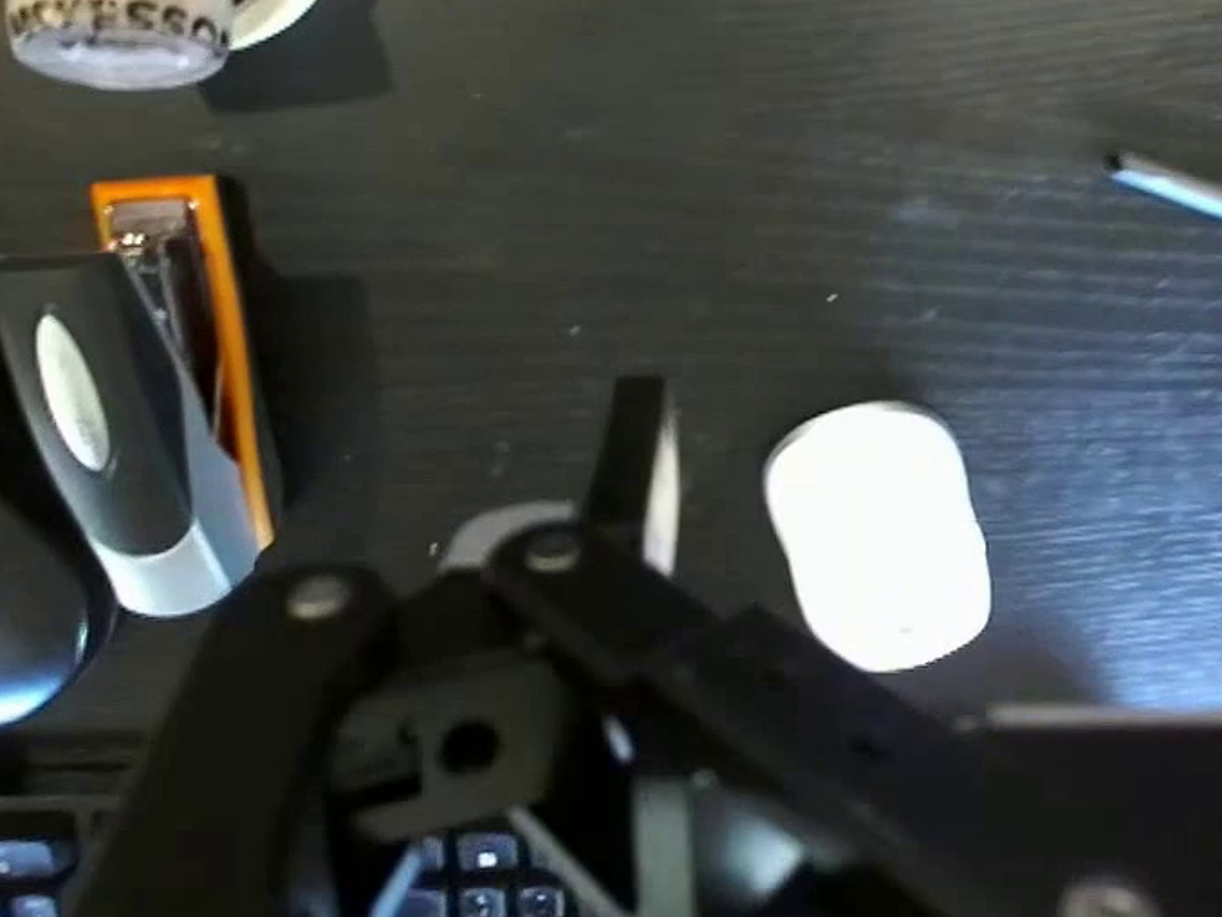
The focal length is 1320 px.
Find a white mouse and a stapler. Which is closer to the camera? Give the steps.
White mouse: pixel (867, 473), depth ≈ 41.3 cm
Stapler: pixel (121, 320), depth ≈ 33.2 cm
Comparison: 33.2 < 41.3
Closer to the camera: stapler
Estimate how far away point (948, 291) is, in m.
0.420
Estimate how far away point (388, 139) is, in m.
0.398
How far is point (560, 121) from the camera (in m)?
0.399
